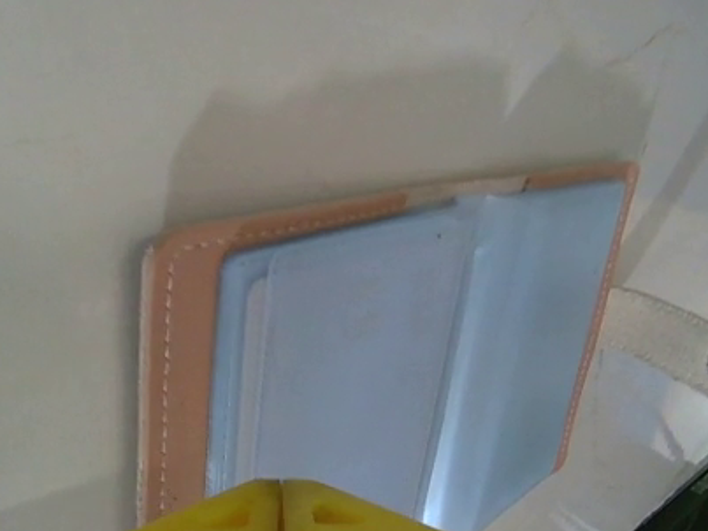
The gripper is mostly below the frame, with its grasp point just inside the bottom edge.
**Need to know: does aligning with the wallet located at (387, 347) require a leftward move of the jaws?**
No

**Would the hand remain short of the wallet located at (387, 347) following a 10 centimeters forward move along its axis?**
No

